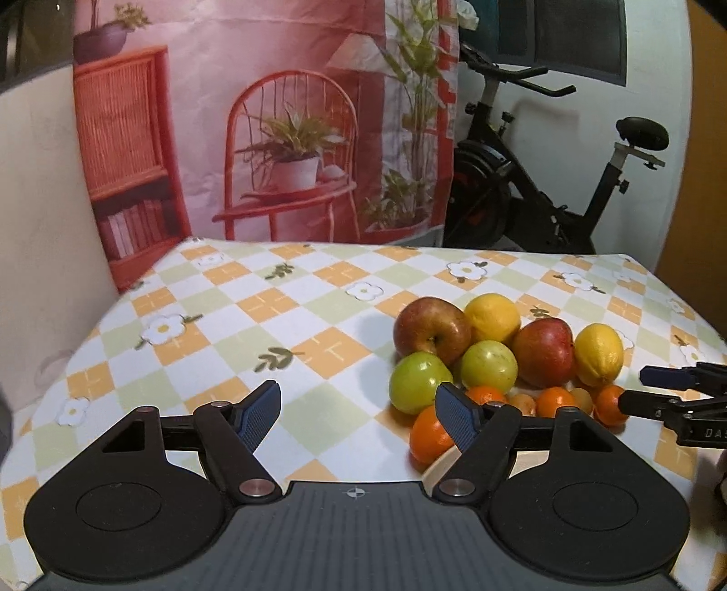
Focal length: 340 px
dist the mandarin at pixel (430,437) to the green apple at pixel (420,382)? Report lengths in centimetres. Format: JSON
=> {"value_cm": 4.4}
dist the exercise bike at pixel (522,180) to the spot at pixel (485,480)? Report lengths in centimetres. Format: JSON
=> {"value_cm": 136.9}
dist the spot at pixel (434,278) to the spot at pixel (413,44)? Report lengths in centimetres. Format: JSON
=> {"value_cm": 94.4}
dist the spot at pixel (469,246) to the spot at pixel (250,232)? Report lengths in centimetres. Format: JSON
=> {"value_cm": 98.7}
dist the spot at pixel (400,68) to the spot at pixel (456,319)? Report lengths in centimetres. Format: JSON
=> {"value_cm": 99.7}
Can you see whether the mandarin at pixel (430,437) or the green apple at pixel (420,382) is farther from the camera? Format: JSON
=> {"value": "green apple"}
